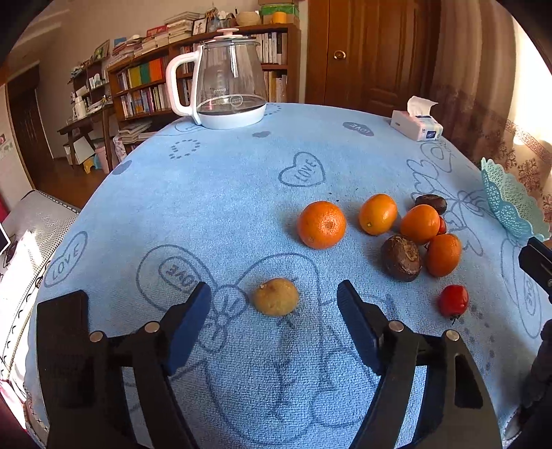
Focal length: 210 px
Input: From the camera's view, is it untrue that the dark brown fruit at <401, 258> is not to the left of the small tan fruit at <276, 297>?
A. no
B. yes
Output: A. no
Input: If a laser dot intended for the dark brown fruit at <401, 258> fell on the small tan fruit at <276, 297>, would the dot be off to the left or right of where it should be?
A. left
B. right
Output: A. left
